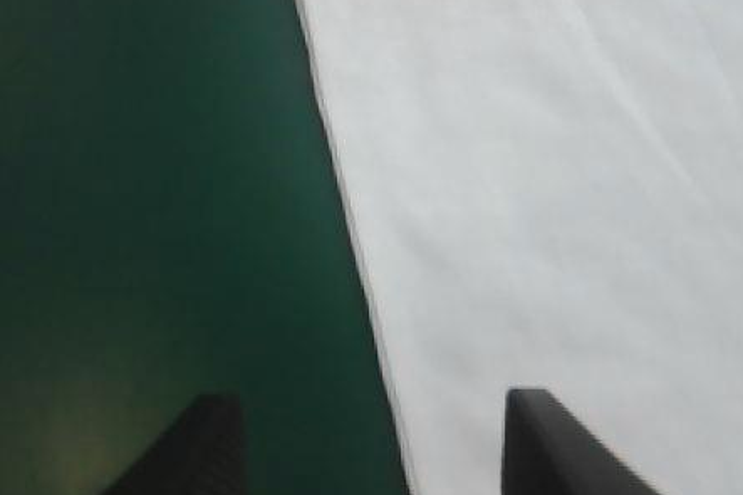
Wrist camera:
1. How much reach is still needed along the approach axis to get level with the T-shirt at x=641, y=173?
About 13.8 centimetres.
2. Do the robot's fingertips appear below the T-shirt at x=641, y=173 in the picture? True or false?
True.
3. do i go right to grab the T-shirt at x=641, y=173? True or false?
True.
